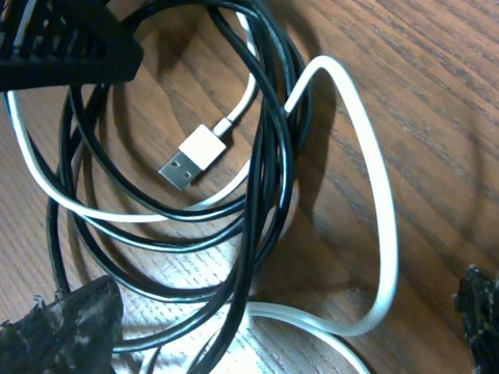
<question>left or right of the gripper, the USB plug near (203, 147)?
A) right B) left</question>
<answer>B) left</answer>
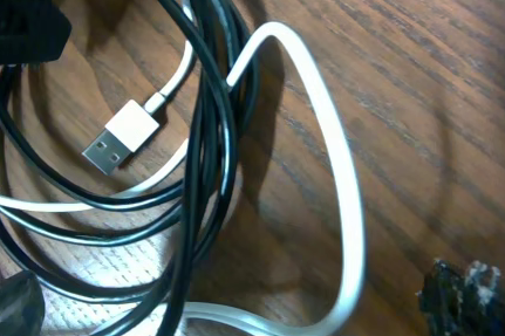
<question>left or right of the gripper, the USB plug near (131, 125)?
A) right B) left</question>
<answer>B) left</answer>
